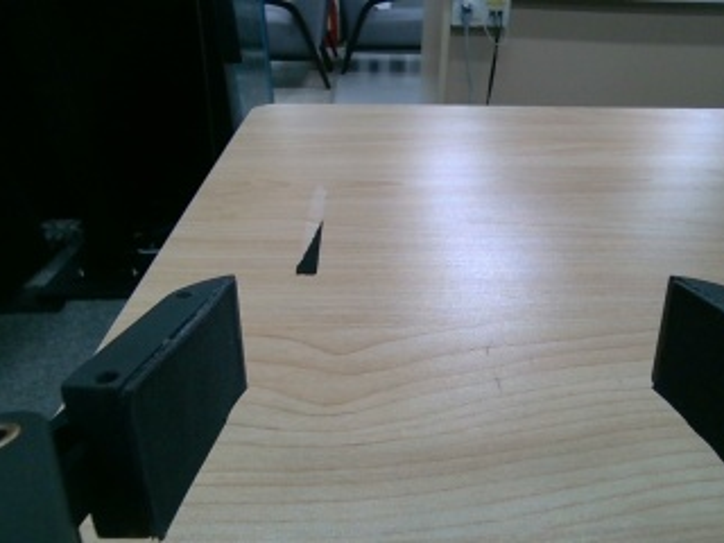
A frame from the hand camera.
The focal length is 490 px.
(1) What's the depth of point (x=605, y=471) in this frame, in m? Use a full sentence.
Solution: The distance from the camera to point (x=605, y=471) is 0.14 metres.
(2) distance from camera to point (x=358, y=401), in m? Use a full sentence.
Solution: Point (x=358, y=401) appears at a camera distance of 0.17 metres.
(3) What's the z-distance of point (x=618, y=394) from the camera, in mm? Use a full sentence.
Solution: The z-distance from the camera to point (x=618, y=394) is 167 millimetres.
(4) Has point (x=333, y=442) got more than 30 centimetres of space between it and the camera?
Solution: no
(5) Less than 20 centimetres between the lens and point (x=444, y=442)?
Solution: yes
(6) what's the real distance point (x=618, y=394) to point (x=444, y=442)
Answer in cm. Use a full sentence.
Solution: The vector from point (x=618, y=394) to point (x=444, y=442) has a length of 7 centimetres.
